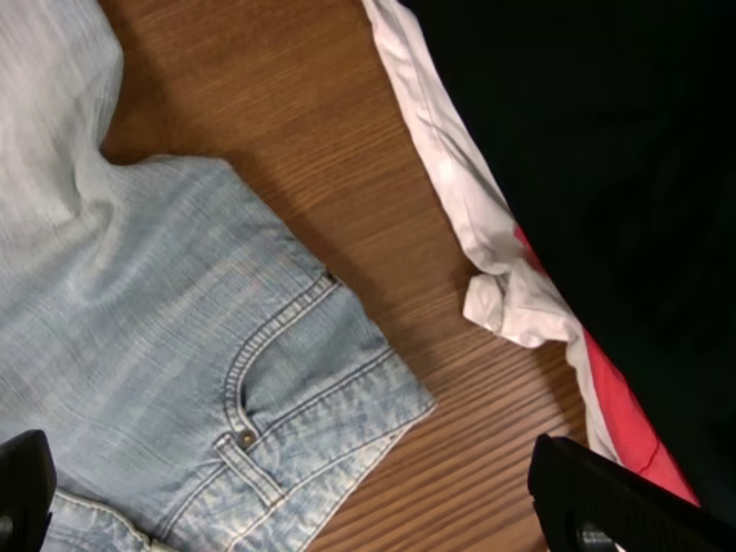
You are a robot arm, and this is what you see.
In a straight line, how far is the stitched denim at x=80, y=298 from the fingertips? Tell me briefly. Measured at the fingertips, my distance to the stitched denim at x=80, y=298 is 24 centimeters.
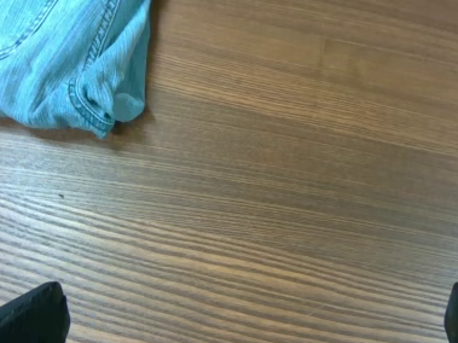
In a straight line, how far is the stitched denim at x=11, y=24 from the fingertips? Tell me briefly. Measured at the fingertips, my distance to the stitched denim at x=11, y=24 is 34 centimeters.
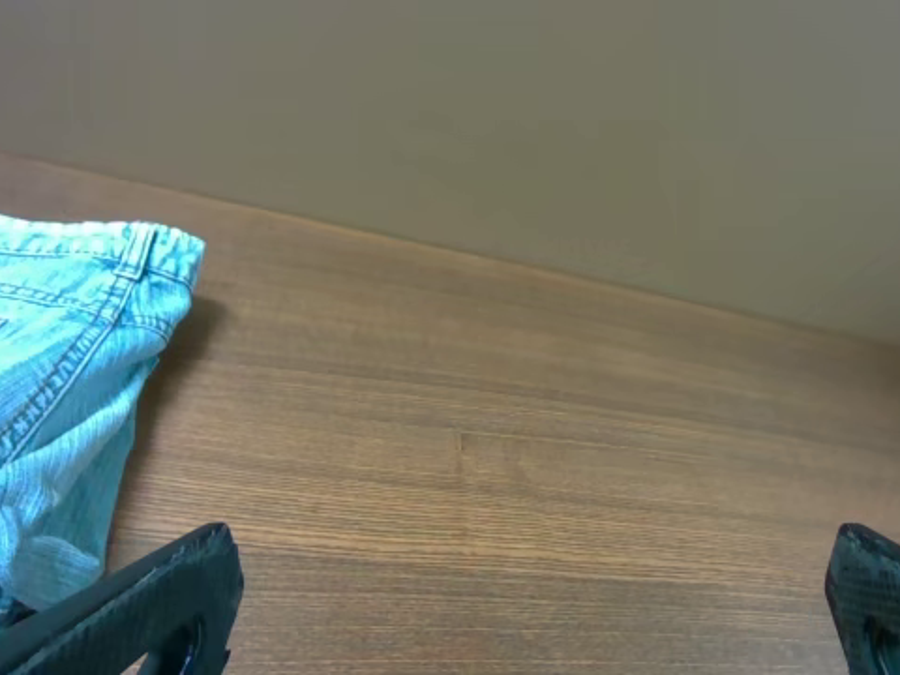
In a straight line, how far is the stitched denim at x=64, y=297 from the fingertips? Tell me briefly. Measured at the fingertips, my distance to the stitched denim at x=64, y=297 is 33 centimeters.
